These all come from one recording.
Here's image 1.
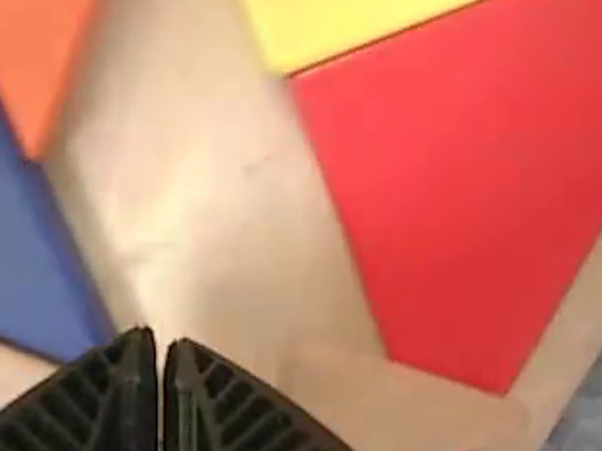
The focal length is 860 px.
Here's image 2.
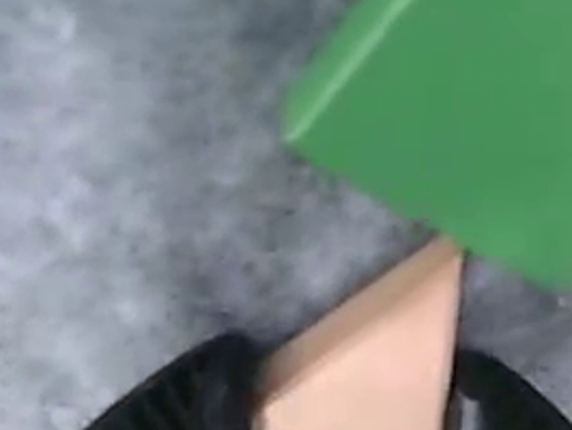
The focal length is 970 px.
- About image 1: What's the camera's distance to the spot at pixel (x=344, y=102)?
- about 120 millimetres
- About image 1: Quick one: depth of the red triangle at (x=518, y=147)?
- about 124 millimetres
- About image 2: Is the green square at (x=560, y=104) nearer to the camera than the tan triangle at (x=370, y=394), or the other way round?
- the green square
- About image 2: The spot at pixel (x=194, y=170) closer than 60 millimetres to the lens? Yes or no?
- no
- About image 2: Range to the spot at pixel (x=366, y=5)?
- about 88 millimetres
